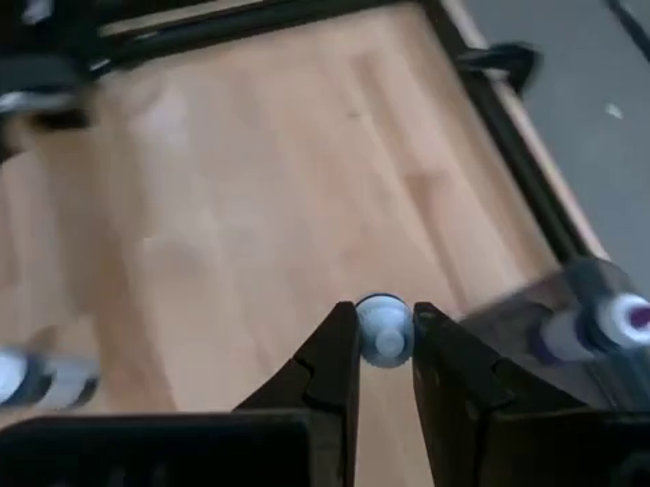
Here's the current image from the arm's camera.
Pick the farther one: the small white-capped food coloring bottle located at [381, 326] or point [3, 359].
Point [3, 359] is the more distant one.
